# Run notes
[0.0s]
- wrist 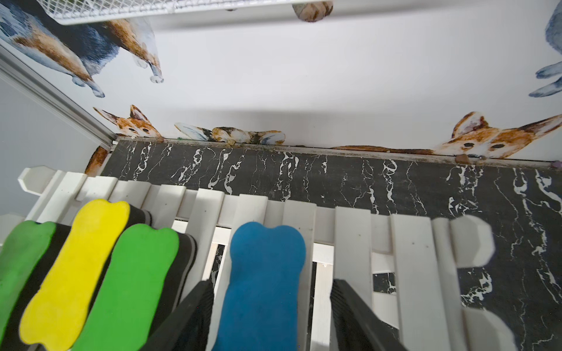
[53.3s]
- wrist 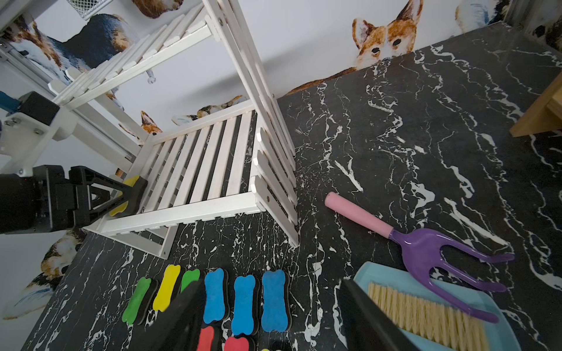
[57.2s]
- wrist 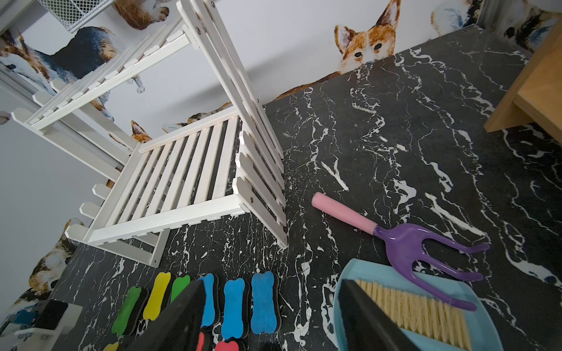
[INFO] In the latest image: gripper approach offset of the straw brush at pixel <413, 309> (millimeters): 77
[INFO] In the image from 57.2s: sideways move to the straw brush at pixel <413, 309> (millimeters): 154 to the right
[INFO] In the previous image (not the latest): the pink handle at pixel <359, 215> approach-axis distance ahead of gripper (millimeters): 179
